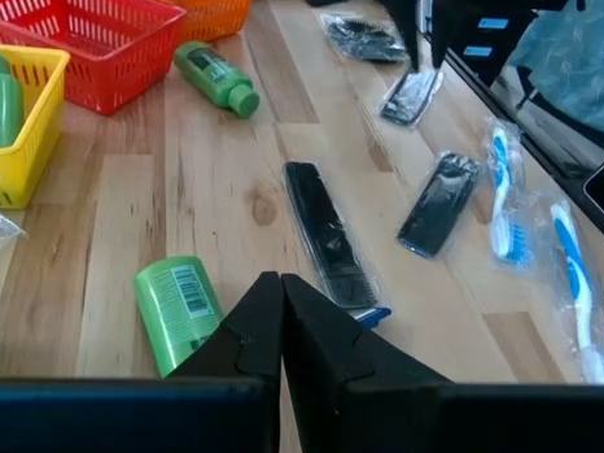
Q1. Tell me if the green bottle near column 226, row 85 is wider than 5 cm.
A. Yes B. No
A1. B

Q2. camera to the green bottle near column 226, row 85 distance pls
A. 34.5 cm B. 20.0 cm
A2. A

